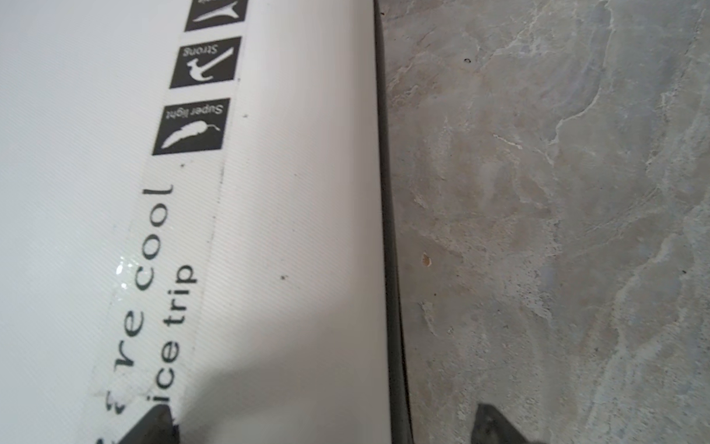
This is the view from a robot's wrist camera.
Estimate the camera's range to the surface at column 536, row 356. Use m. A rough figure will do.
0.29 m
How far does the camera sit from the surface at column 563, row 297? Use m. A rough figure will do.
0.30 m
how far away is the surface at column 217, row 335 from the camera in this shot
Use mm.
103 mm
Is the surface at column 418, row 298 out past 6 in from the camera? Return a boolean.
true
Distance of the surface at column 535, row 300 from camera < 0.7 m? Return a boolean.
true
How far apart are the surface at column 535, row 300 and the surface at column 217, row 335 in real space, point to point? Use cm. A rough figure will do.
26 cm
